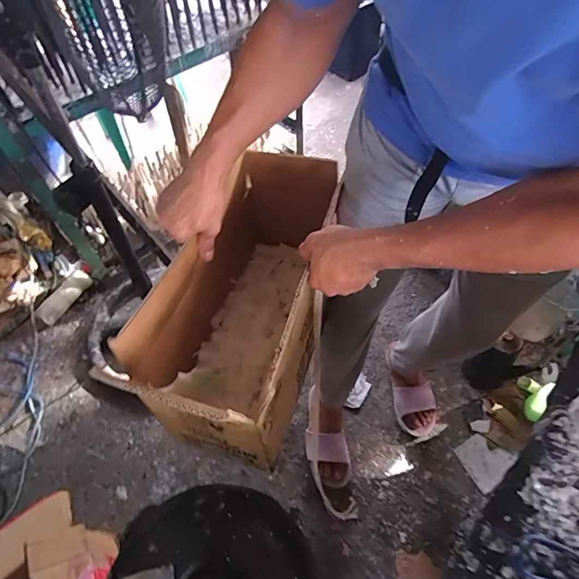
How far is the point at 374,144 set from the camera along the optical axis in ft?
1.750

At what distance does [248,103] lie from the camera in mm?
482

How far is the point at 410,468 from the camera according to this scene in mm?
1005

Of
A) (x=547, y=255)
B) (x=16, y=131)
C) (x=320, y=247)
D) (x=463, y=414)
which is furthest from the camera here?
(x=463, y=414)

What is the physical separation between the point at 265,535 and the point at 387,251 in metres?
0.533

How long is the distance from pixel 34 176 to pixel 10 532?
80.1 cm

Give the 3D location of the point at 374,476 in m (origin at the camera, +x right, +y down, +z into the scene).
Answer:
(0.214, 0.472, 1.000)

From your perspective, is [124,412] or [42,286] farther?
[42,286]

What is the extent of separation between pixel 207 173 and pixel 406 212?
0.278m

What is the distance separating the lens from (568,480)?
368 millimetres

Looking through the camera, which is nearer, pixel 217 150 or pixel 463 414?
pixel 217 150

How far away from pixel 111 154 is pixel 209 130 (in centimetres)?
149.3

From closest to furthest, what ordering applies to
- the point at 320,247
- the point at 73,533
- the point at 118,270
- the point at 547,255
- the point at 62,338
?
the point at 547,255 → the point at 320,247 → the point at 73,533 → the point at 62,338 → the point at 118,270

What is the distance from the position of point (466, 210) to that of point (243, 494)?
61.0cm

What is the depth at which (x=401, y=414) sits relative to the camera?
1051 millimetres

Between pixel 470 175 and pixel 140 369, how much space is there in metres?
0.503

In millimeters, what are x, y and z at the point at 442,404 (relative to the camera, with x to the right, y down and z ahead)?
(421, 316, 1090)

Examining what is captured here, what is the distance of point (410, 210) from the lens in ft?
1.800

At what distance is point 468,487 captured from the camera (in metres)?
0.973

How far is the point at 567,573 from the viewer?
335mm

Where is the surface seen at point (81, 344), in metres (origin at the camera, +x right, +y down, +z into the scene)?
(-0.653, 0.174, 1.243)

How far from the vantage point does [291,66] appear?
0.460 m

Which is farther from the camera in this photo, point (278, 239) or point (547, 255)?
point (278, 239)
